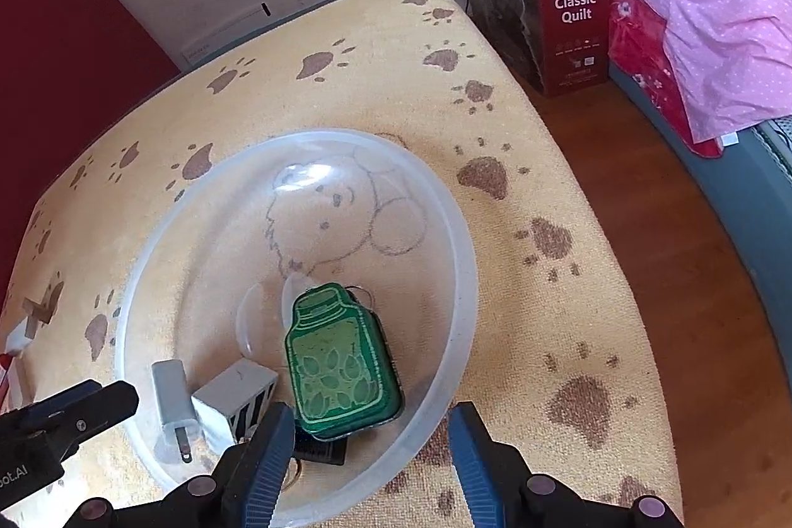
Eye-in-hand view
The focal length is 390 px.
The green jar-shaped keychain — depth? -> 15.0 cm.
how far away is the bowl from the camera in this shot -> 23.1 cm.
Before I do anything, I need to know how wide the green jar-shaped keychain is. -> 4.2 cm.
